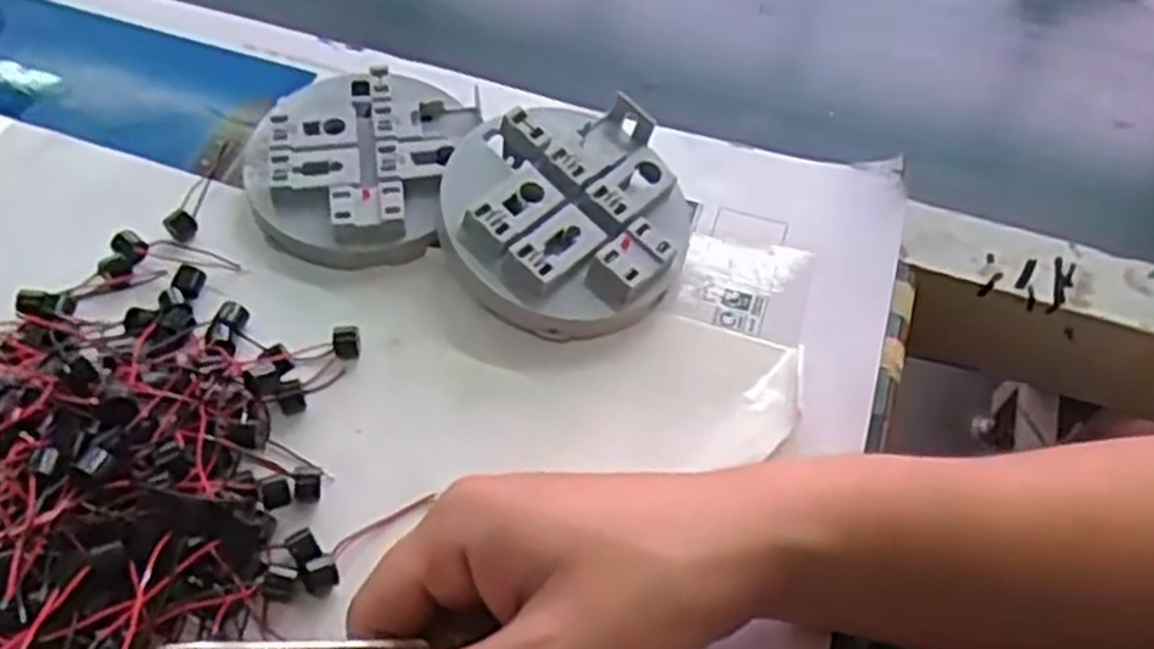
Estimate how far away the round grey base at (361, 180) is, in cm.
41.5
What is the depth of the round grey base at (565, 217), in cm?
38.7
